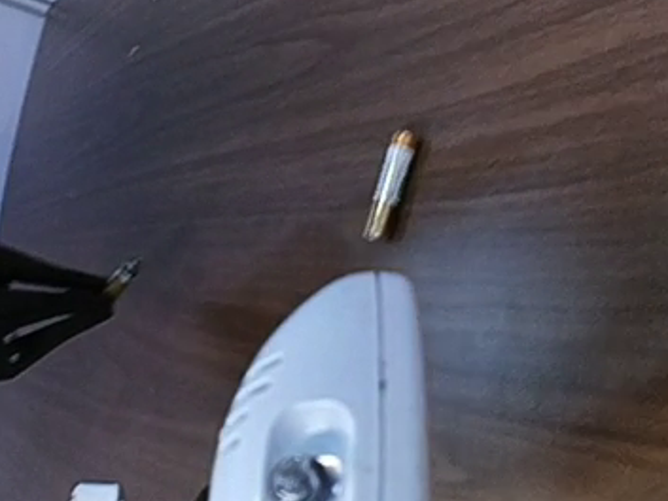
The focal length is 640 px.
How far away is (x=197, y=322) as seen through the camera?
0.35m

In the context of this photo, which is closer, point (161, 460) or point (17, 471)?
point (161, 460)

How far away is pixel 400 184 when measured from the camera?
9.98 inches

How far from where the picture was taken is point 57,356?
49.8 centimetres

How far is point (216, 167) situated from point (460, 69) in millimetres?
169

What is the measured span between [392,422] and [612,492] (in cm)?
14.4

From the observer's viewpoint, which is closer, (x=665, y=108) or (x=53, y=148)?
(x=665, y=108)

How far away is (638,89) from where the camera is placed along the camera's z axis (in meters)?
0.18

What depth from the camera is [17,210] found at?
674mm

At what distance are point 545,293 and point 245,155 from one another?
0.637 ft

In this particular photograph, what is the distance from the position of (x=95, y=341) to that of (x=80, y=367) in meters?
0.03

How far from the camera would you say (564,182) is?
0.664 feet

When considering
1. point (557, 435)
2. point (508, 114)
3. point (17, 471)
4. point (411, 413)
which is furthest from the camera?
point (17, 471)

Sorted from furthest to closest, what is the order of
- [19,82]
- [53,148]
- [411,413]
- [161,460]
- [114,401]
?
[19,82]
[53,148]
[114,401]
[161,460]
[411,413]

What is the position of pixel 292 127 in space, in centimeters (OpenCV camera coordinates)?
(-2.1, -6.1, 31.6)

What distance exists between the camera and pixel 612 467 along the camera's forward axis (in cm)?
17.4

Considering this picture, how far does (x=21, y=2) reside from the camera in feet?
2.53

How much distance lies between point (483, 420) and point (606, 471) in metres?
0.05

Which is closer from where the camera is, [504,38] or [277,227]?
[504,38]

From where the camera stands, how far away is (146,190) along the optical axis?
425 mm

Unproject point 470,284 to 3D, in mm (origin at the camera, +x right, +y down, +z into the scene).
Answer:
(48, 12, 224)

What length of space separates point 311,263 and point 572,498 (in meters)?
0.15

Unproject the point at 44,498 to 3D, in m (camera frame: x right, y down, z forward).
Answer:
(-0.239, 0.216, 0.480)
